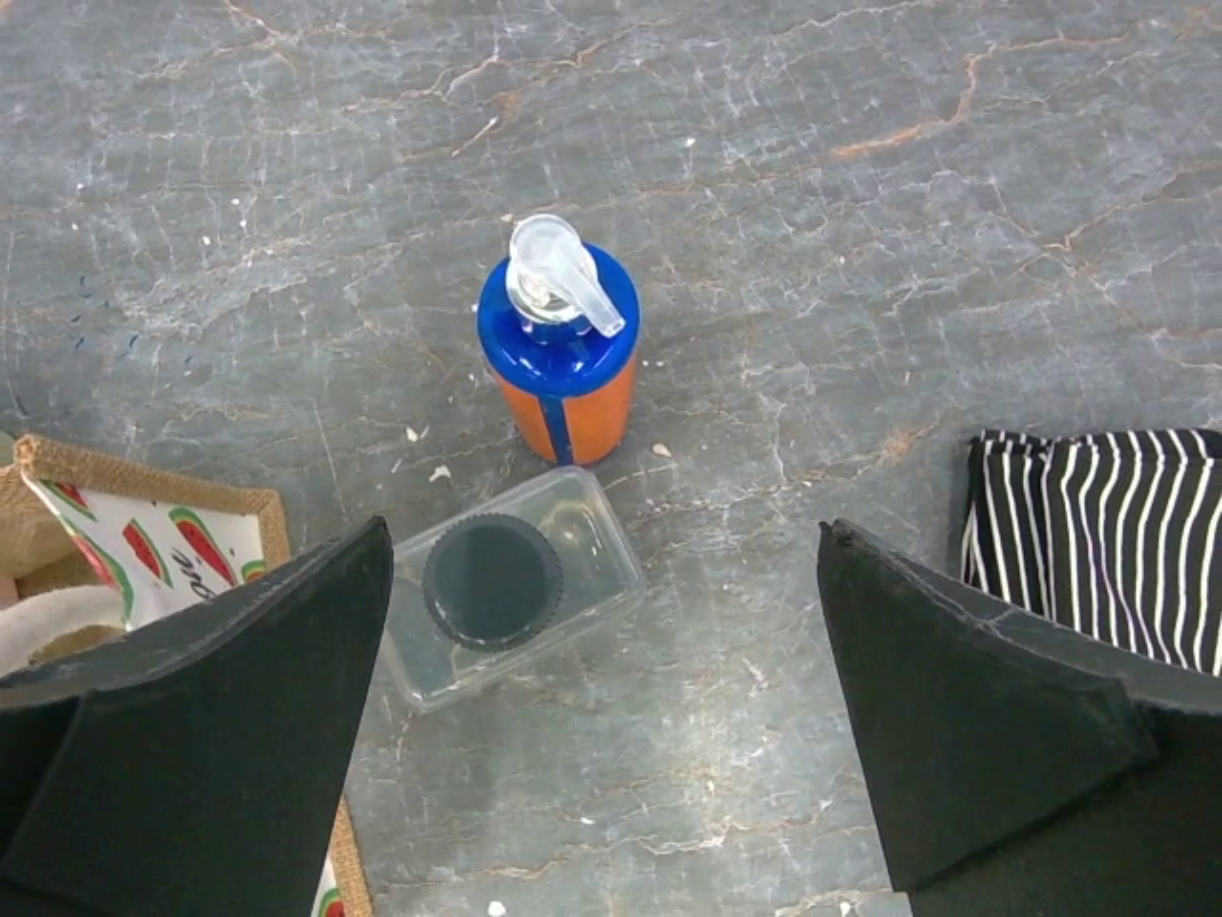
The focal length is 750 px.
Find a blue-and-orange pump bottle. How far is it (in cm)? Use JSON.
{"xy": [558, 316], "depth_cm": 22.2}
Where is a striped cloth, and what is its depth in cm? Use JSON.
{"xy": [1093, 530], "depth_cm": 32.7}
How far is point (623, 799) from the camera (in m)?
0.344
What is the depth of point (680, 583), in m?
0.364
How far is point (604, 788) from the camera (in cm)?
34.5
